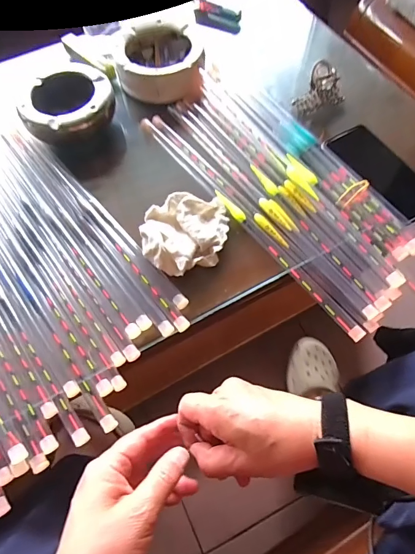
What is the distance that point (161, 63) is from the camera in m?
0.629

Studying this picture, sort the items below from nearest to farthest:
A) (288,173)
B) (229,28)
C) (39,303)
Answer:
1. (39,303)
2. (288,173)
3. (229,28)

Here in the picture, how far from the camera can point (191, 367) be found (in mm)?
734

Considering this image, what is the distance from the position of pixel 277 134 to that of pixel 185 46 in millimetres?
237

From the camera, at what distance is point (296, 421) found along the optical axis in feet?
0.969

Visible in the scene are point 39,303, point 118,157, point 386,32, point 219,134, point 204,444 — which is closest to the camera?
point 204,444

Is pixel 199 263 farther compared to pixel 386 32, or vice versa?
pixel 386 32

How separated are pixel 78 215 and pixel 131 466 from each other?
1.052ft

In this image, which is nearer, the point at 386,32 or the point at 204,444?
the point at 204,444

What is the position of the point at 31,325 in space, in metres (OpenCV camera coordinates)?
(-0.204, 0.056, 0.440)

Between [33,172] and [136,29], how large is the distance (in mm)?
295

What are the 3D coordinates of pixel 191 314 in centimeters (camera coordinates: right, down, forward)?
(-1.9, 4.4, 44.7)

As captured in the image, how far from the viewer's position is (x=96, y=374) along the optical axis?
0.413 m

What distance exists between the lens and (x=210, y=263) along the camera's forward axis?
0.468 metres

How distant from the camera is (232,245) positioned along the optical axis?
0.489 metres

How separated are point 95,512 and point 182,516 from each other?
560 millimetres

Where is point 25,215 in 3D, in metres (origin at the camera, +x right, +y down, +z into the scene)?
(-0.240, -0.081, 0.503)

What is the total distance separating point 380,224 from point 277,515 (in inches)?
24.50

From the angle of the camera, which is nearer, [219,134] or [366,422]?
[366,422]

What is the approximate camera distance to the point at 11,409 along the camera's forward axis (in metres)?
0.399

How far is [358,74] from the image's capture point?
625mm

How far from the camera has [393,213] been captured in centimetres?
47.9

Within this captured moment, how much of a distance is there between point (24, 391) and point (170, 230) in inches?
9.57
